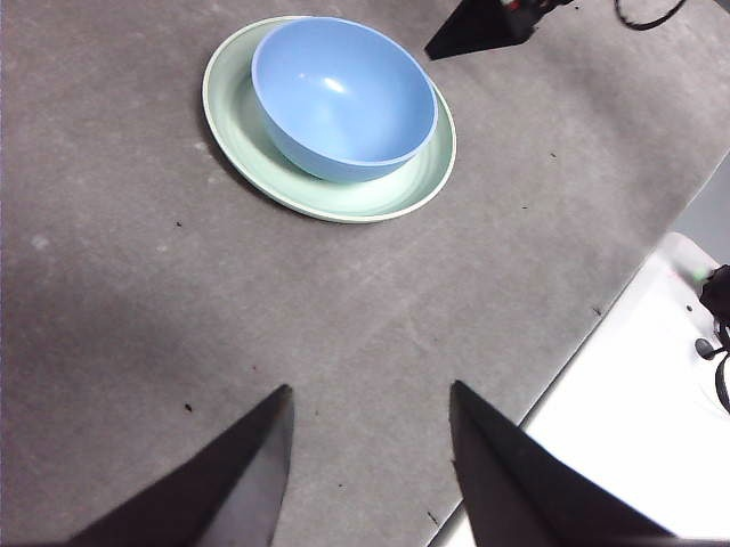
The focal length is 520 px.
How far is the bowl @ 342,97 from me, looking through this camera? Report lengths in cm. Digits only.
43.5
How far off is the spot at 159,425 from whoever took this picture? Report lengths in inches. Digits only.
11.4
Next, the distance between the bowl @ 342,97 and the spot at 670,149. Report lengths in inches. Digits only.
14.5
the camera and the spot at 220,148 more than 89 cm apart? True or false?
false
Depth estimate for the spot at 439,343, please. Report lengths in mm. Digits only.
368
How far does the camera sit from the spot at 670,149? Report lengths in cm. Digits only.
56.3
